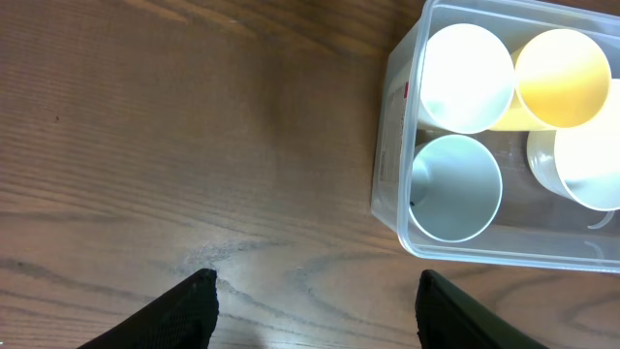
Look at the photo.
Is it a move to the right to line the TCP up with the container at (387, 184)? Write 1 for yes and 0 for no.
1
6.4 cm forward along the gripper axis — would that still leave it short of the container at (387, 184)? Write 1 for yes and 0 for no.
1
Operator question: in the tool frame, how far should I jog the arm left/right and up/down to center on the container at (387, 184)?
right by 5.9 cm, down by 4.3 cm
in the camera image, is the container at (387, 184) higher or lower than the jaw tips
higher
